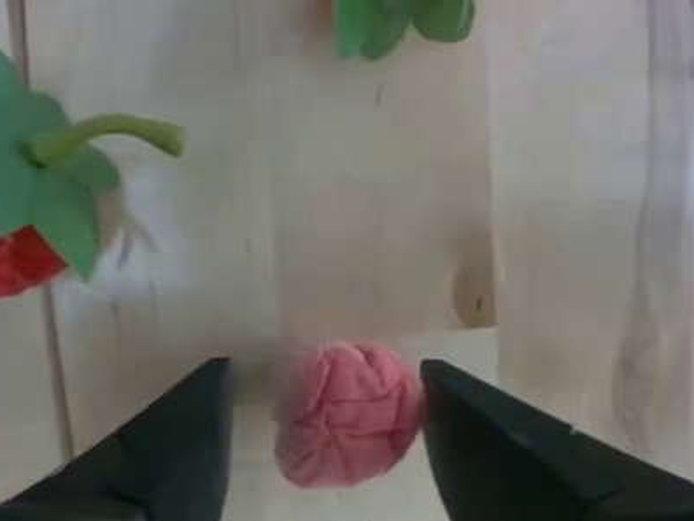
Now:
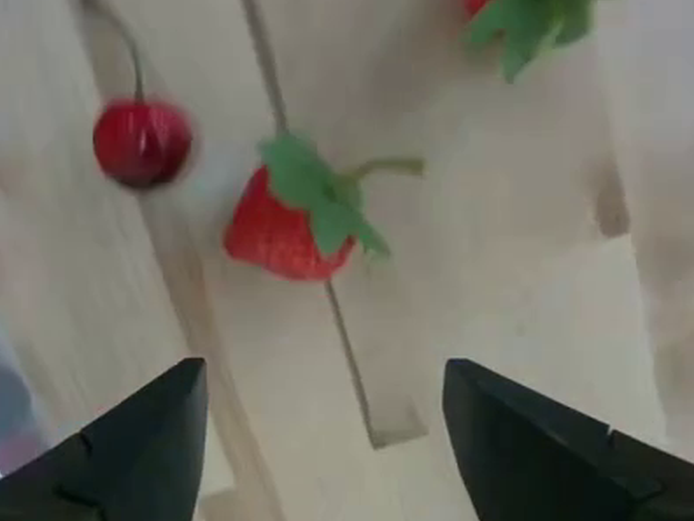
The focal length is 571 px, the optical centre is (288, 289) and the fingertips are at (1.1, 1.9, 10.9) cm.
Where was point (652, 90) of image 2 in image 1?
[548, 139]
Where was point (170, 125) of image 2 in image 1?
out of view
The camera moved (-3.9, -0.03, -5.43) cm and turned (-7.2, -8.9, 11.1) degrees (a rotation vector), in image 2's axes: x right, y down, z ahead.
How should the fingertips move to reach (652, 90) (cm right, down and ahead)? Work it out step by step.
Same point in image 1: (548, 139)
Lens distortion: small
Without the rotation = (548, 139) rotated by (7.2, 8.9, -11.1) degrees = (633, -22)
Parallax in y = -22 − 90 = -112 px
Pixels from centre = -22 − 289 = -311 px
Depth = (focal length × move down − pixels from centre × move ahead) ÷ parallax = (571 × (-0.03) − (-311) × (-5.43)) ÷ (-112) = (-17.13 − 1688.73) ÷ (-112) = -1705.86 ÷ (-112) = 15.2 cm
Right of the camera ≈ 9.8 cm
Down from the camera ≈ -5.4 cm
From the fingertips = (right, down, depth) − fingertips = (9.8, -5.4, 15.2) − (1.1, 1.9, 10.9) = (8.7, -7.3, 4.3) cm
Is that point where the fingertips would close? no
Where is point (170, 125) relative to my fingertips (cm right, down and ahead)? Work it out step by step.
Same point in image 1: out of view, so can't triangulate
Estimated depth ≈ 14.7 cm
Right of the camera = (x − centre x) × depth ÷ focal length = (170 − 288) × 14.7 ÷ 571 = -3.0 cm
Down from the camera = (y − centre y) × depth ÷ focal length = (125 − 289) × 14.7 ÷ 571 = -4.2 cm
From the fingertips = (right, down, depth) − fingertips = (-3.0, -4.2, 14.7) − (1.1, 1.9, 10.9) = (-4.1, -6.1, 3.8) cm
Is that point where the fingertips would close? no
